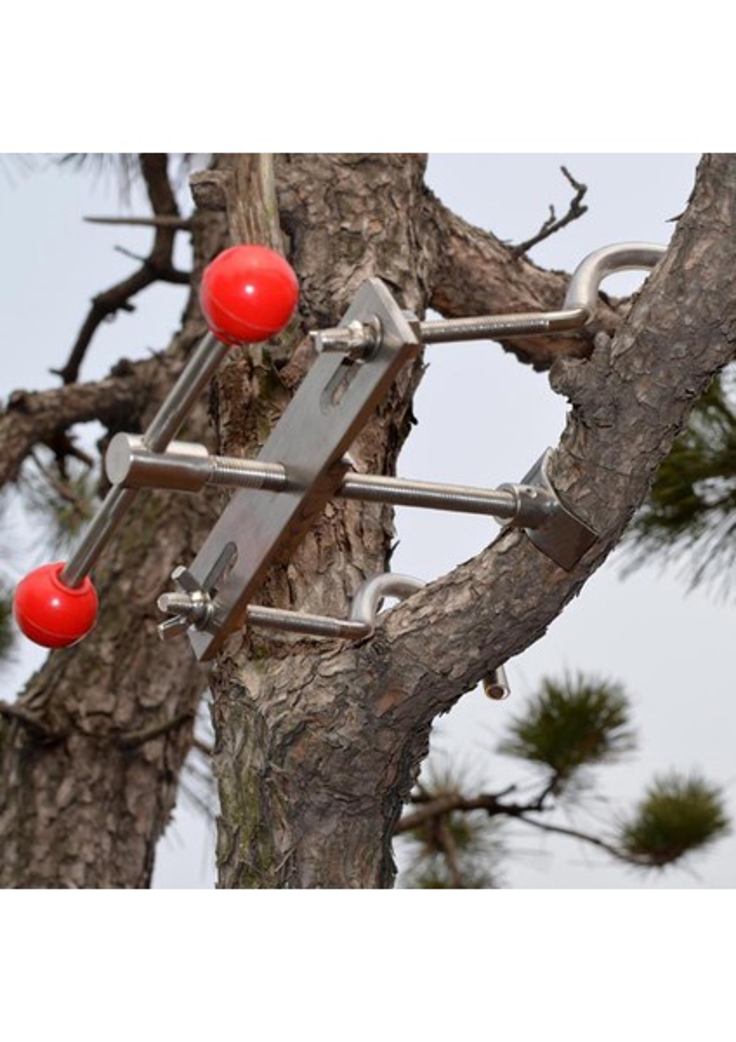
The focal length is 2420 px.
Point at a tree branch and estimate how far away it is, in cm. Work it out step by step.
Location: (580, 469)
Edge pixels: (419, 714), (731, 157)
Span in the image = √((731 - 419)² + (714 - 157)²) = 638 px
Real span ≈ 21.6 cm
Depth = focal length × real span / span in the image = 2420 × 21.6 / 638 = 81.9 cm
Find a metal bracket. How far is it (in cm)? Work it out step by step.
Location: (304, 468)
Edge pixels: (193, 645), (394, 301)
Span in the image = √((394 - 193)² + (645 - 301)²) = 398 px
Real span ≈ 12.3 cm
Depth = focal length × real span / span in the image = 2420 × 12.3 / 398 = 74.8 cm
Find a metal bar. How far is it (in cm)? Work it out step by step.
Location: (276, 480)
Edge pixels: (106, 459), (551, 501)
Span in the image = √((551 - 106)² + (501 - 459)²) = 447 px
Real span ≈ 13.2 cm
Depth = focal length × real span / span in the image = 2420 × 13.2 / 447 = 71.5 cm
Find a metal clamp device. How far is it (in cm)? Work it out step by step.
Location: (301, 457)
Edge pixels: (19, 613), (660, 254)
Span in the image = √((660 - 19)² + (613 - 254)²) = 735 px
Real span ≈ 22.5 cm
Depth = focal length × real span / span in the image = 2420 × 22.5 / 735 = 74.1 cm
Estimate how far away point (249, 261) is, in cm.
66.6
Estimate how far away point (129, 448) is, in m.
0.703
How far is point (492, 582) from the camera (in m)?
0.845
